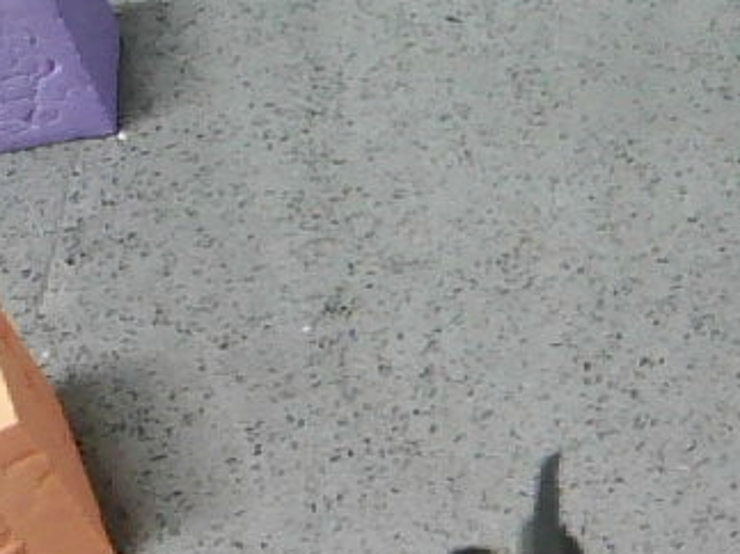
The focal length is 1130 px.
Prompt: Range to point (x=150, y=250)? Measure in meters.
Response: It's roughly 0.342 m from the lens.

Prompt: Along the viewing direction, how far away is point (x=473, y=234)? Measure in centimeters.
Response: Roughly 32.6 cm from the viewpoint.

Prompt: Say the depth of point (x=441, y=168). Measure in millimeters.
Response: I'd say 346 mm.

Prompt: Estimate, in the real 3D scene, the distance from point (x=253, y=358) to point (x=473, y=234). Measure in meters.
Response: Approximately 0.072 m.

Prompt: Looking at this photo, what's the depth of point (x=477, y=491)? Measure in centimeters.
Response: Point (x=477, y=491) sits about 26.8 cm away.

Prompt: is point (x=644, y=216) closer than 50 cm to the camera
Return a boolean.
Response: true

